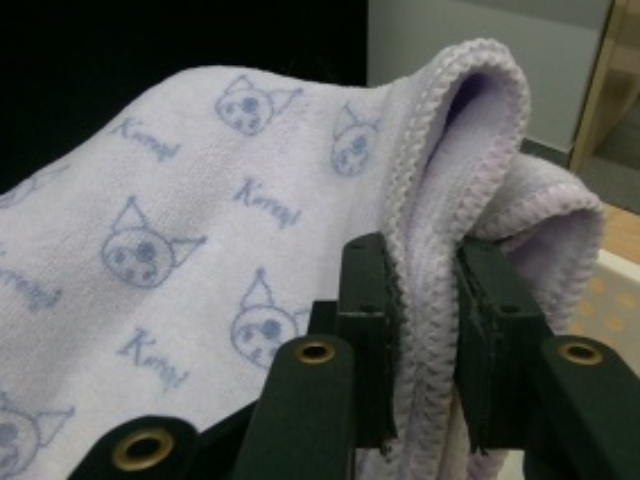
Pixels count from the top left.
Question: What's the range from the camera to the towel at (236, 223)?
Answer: Approximately 15.0 cm.

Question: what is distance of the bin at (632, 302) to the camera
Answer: Approximately 20.8 cm.

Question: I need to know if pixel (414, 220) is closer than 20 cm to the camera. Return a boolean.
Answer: True

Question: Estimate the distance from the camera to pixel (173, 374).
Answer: Approximately 12.6 cm.

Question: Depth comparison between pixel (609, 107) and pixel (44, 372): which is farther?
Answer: Pixel (609, 107).

